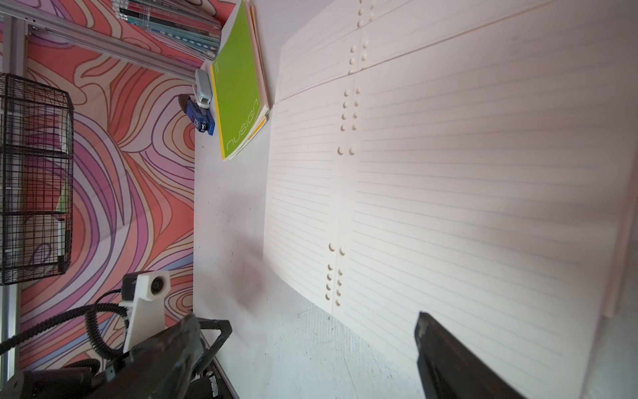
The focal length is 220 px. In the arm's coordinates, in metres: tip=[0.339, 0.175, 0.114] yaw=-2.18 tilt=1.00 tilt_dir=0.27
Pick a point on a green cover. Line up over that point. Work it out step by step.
Green cover: pixel (236, 86)
Where the gripper would land: (420, 286)
Offset right in the image ≈ -0.295 m
Offset up in the image ≈ 0.265 m
Image right, in the arm's axes = (cos(yaw), sin(yaw)) = (cos(-2.18), sin(-2.18)) = (-0.572, -0.820)
Image up, in the arm's axes = (-sin(yaw), cos(yaw)) = (0.820, -0.572)
Move = offset right × image right + offset up × image up = -0.295 × (-0.572, -0.820) + 0.265 × (0.820, -0.572) = (0.386, 0.090) m
New position = tip + move = (0.339, 0.175) + (0.386, 0.090) = (0.725, 0.265) m
Length of the move = √(0.386² + 0.090²) = 0.396 m
Lined up to begin with (within 0.02 m)? 0.396 ≥ 0.02, so no
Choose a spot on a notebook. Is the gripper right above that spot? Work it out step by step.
Notebook: pixel (455, 125)
Where the gripper would land: (420, 286)
Offset right in the image ≈ 0.029 m
Offset up in the image ≈ 0.100 m
Image right, in the arm's axes = (cos(yaw), sin(yaw)) = (cos(-2.18), sin(-2.18)) = (-0.572, -0.820)
Image up, in the arm's axes = (-sin(yaw), cos(yaw)) = (0.820, -0.572)
Move = offset right × image right + offset up × image up = 0.029 × (-0.572, -0.820) + 0.100 × (0.820, -0.572) = (0.065, -0.081) m
New position = tip + move = (0.339, 0.175) + (0.065, -0.081) = (0.404, 0.094) m
Length of the move = √(0.065² + (-0.081)²) = 0.104 m
Lined up (within 0.02 m)? 0.104 ≥ 0.02, so no
